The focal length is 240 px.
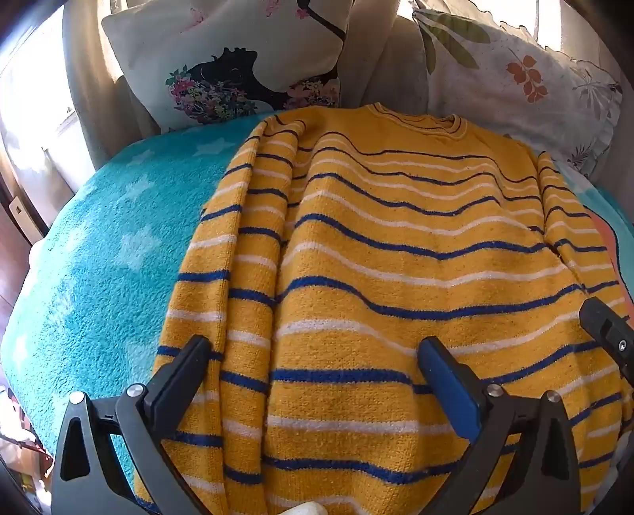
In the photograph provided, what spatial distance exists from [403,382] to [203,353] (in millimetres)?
82

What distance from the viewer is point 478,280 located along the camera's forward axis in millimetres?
115

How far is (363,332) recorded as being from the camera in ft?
0.313

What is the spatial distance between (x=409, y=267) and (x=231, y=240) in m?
0.099

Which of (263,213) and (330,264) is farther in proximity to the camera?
(263,213)

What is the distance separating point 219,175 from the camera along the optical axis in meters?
0.221

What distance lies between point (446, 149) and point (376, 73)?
210 millimetres

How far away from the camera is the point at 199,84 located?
0.790 ft

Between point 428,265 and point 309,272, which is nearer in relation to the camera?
point 309,272

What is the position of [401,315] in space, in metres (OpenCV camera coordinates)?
(0.043, 0.024, 0.114)

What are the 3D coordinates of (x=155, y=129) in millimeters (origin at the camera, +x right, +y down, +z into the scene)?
(-337, -290, 375)

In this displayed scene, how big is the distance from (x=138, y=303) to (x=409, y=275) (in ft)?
0.585

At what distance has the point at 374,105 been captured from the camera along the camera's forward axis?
28.2 cm

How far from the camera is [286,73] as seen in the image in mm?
247

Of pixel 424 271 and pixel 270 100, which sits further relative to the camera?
pixel 270 100

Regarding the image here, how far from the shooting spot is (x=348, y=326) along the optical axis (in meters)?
0.096

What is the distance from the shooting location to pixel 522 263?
116 mm

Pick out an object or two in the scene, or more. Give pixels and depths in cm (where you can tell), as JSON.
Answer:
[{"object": "yellow sweater", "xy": [396, 269], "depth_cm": 12.9}, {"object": "turquoise blanket", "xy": [99, 269]}]
